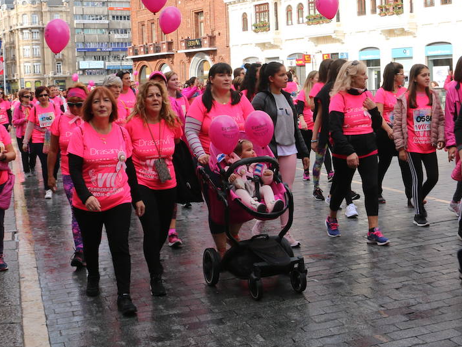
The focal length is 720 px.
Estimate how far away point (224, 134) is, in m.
5.992
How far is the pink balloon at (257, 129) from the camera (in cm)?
620.7
